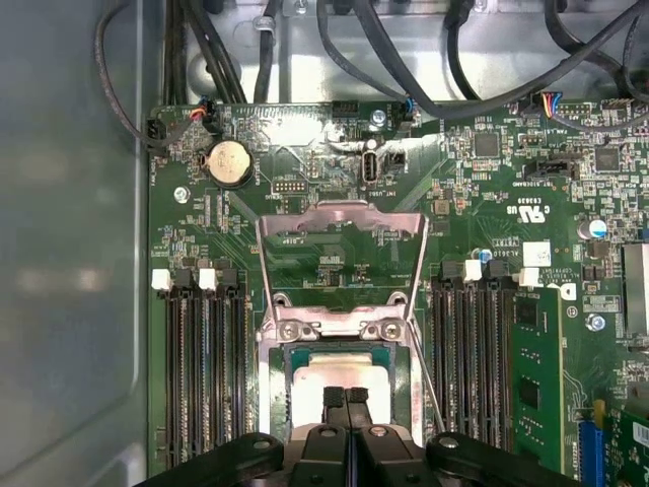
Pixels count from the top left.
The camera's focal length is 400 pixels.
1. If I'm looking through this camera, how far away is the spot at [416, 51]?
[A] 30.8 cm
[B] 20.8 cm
[B]
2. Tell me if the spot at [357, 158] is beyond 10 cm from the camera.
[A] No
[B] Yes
[B]
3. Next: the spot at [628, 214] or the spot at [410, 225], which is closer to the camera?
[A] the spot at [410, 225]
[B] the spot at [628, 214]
[A]
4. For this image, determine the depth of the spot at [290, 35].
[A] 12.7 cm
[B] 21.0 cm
[B]
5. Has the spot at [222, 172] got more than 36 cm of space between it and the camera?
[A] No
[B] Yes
[A]
